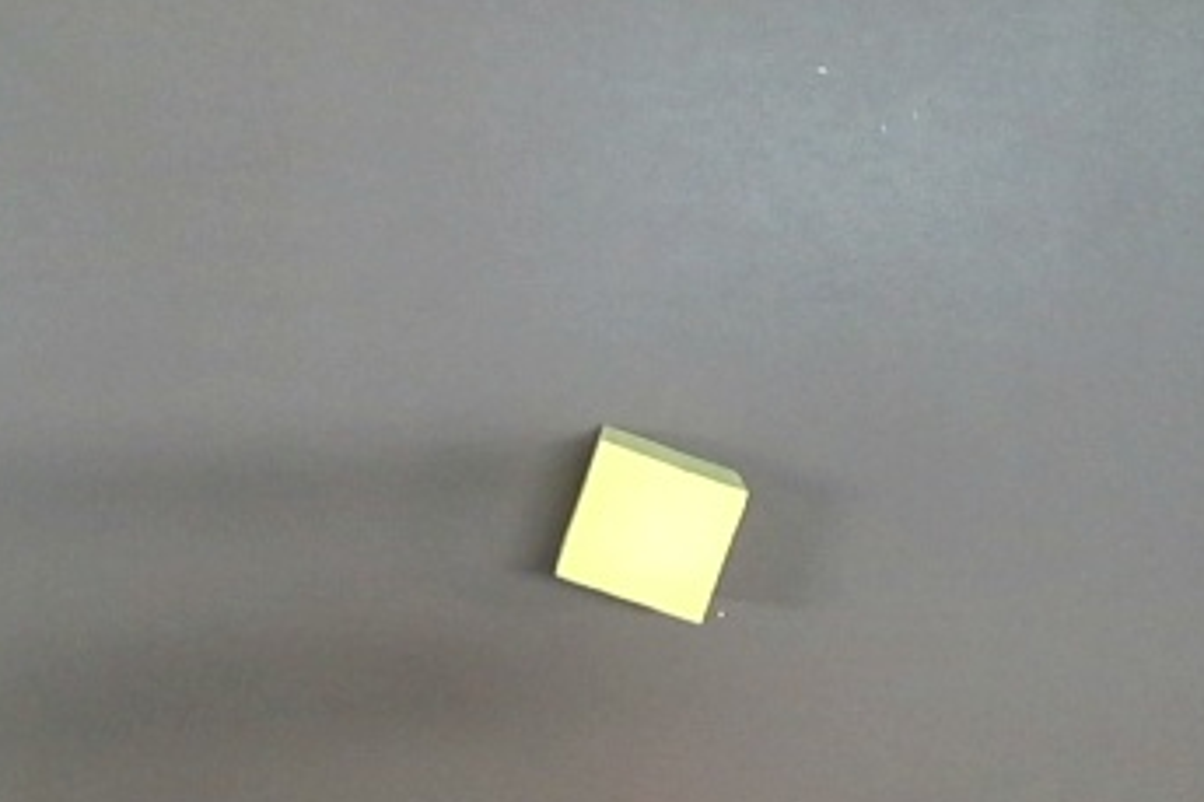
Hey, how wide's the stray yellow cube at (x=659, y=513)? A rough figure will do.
6 cm

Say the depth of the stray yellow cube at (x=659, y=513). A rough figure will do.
54 cm

